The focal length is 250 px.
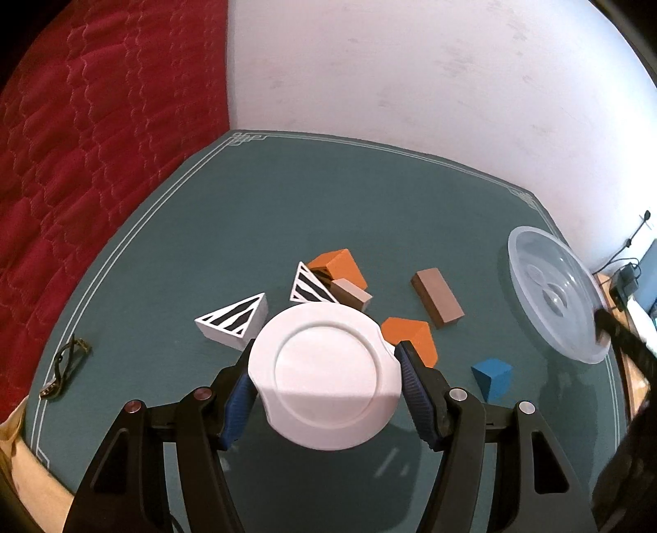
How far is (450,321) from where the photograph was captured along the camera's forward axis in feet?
0.63

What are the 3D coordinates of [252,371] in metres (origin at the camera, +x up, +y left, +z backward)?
(-0.036, 0.029, -0.088)

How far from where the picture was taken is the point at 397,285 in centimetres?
22.3

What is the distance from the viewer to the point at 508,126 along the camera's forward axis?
1.225 ft

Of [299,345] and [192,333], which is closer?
[299,345]

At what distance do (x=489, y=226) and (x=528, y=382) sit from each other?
231 mm

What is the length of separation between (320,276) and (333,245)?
5.4cm

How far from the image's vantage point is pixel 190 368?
0.508 feet

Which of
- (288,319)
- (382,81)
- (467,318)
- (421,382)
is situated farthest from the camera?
(382,81)

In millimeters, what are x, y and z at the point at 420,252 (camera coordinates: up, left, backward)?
(26, -97, -255)

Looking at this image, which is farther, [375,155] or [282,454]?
[375,155]

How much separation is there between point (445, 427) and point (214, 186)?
1.158ft

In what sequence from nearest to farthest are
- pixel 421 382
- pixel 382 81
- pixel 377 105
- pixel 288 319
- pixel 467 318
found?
pixel 421 382
pixel 288 319
pixel 467 318
pixel 382 81
pixel 377 105

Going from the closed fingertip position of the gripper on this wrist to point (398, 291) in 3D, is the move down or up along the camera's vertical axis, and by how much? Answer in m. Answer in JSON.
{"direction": "up", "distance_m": 0.022}

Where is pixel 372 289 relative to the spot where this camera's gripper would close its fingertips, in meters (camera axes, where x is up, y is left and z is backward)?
(0.024, -0.038, -0.087)

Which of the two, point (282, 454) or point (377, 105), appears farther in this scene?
point (377, 105)

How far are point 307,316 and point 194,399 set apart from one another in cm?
5.5

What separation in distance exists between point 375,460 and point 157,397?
155 mm

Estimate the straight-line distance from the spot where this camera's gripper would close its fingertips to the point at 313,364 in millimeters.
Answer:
37

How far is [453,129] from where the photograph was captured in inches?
16.73

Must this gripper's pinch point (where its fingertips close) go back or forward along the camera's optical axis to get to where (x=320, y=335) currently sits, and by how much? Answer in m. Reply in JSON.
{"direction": "back", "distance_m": 0.031}

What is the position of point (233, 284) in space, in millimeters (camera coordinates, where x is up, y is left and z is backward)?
(-6, 81, -206)

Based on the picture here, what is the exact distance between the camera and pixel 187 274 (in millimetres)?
207

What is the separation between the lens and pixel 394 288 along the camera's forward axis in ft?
0.72

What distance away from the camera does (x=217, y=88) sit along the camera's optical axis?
0.38m

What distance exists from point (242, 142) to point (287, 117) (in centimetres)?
15.1

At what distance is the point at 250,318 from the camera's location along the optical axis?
0.16m
